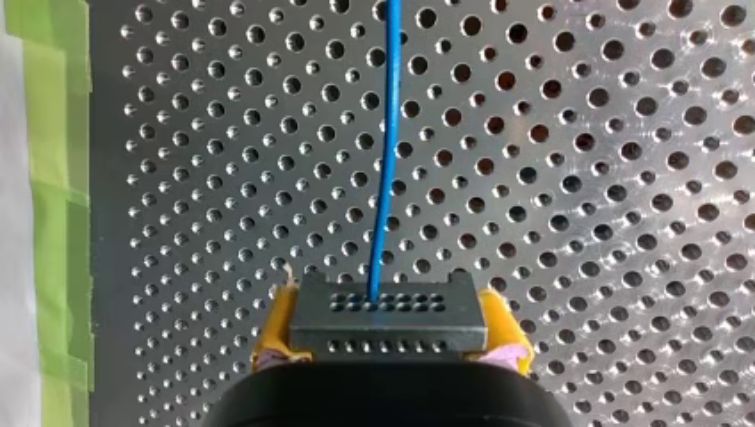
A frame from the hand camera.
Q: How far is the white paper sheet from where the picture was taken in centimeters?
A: 39.8 cm
